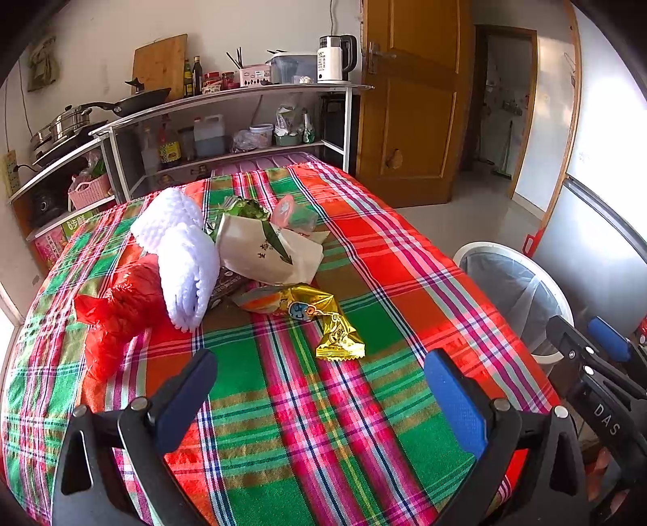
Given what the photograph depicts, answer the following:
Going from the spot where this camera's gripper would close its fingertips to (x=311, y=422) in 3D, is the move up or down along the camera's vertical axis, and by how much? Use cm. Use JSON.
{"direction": "down", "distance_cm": 5.5}

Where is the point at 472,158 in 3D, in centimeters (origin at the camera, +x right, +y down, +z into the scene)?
(187.0, -147.0, 235.6)

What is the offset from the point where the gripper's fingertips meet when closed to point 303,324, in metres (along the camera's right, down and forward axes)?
(-0.012, 0.002, 0.064)

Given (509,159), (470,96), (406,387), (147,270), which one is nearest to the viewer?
(406,387)

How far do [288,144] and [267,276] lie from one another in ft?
3.92

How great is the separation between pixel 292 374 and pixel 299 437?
0.148 ft

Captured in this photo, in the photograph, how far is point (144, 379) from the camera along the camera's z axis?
0.472 ft

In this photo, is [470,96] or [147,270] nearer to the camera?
[147,270]

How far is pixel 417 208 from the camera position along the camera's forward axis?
59.10 inches

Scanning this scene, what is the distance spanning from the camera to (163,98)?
0.69m

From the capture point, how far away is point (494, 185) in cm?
217.8

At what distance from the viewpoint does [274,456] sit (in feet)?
0.39

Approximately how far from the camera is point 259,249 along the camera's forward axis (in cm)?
17.7

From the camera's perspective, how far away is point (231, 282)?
0.22m

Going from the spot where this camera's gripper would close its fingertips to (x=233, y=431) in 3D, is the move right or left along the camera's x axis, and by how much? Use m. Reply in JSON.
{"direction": "left", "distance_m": 0.054}

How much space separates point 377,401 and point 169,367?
0.15 meters

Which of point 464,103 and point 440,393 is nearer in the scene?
point 440,393

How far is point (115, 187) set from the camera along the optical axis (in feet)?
2.30

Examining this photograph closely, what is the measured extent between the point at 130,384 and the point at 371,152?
1.34 meters

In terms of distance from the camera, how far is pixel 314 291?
0.18 m

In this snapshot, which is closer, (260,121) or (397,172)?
(260,121)

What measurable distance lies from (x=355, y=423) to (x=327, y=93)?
5.007 ft

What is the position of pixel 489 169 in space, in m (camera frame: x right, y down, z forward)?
(2.240, -1.437, 2.481)

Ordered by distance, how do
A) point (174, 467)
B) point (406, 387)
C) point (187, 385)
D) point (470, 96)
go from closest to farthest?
1. point (187, 385)
2. point (174, 467)
3. point (406, 387)
4. point (470, 96)

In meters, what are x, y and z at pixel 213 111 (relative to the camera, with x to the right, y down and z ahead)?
(-0.558, -0.876, 1.002)

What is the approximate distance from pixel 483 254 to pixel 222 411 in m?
0.46

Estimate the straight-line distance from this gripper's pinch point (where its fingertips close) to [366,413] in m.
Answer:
0.06
